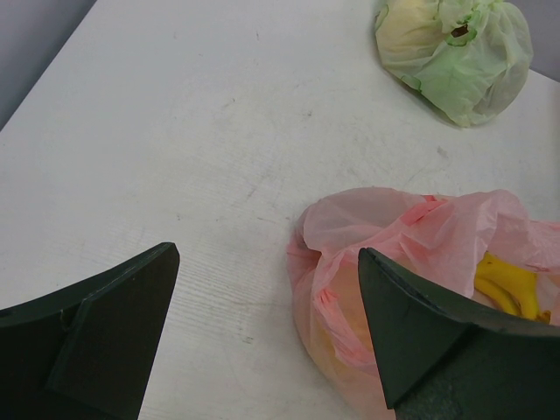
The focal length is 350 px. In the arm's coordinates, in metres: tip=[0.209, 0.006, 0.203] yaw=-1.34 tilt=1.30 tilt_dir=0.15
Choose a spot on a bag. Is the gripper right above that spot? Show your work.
Bag: pixel (461, 52)
Spot straight below the gripper: (219, 309)
Offset right in the image ≈ 0.272 m
Offset up in the image ≈ 0.318 m
Image right, in the arm's axes = (cos(yaw), sin(yaw)) = (cos(-1.34), sin(-1.34)) = (0.229, -0.973)
Image up, in the arm's axes = (-sin(yaw), cos(yaw)) = (0.973, 0.229)
Move = offset right × image right + offset up × image up = 0.272 × (0.229, -0.973) + 0.318 × (0.973, 0.229) = (0.372, -0.192) m
Goal = tip + move = (0.209, 0.006) + (0.372, -0.192) = (0.581, -0.186) m
Length of the move = √(0.372² + (-0.192)²) = 0.419 m
Lined up (within 0.02 m)? 0.419 ≥ 0.02, so no
